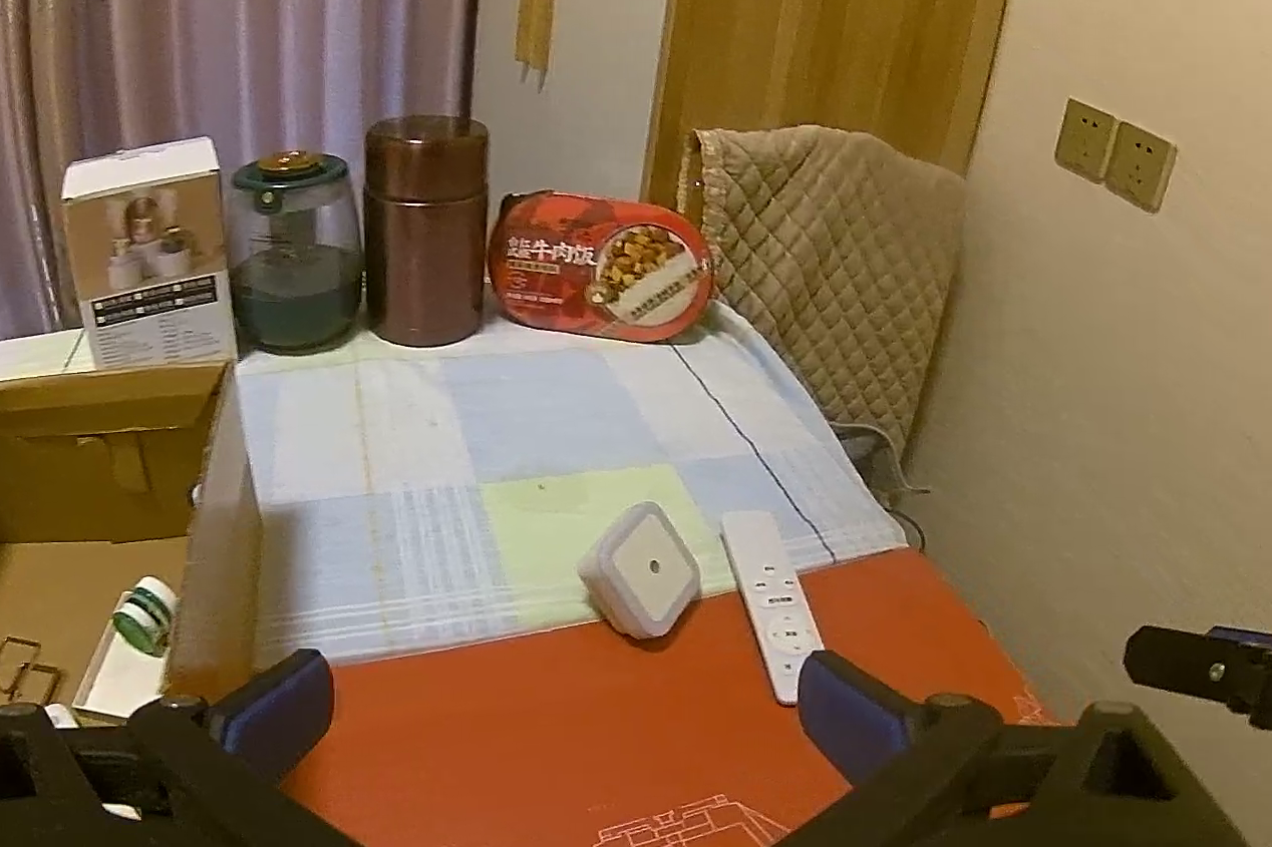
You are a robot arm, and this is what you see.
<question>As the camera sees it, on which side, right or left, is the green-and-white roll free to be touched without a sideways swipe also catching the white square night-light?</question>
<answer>left</answer>
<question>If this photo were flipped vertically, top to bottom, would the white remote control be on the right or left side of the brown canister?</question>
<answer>right</answer>
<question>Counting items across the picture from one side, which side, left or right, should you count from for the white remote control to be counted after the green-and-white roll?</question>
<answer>left</answer>
